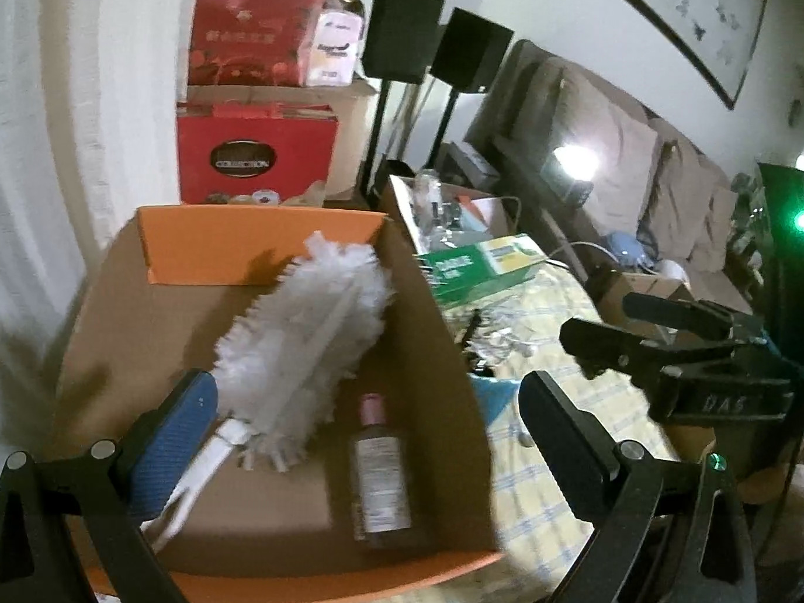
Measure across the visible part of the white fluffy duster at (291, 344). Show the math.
Physical size ≈ 9.0 cm
Edges: (246, 312), (341, 380)
Apparent size = √((341 − 246)² + (380 − 312)²) = 117 px
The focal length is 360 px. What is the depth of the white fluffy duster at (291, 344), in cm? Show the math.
Distance = focal length × physical size ÷ apparent size = 360 × 9.0 ÷ 117 = 27.7 cm
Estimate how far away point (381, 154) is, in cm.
114.5
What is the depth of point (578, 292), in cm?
48.2
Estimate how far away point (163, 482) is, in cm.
6.6
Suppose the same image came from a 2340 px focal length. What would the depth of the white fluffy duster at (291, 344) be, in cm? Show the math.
Distance = focal length × physical size ÷ apparent size = 2340 × 9.0 ÷ 117 = 180.0 cm
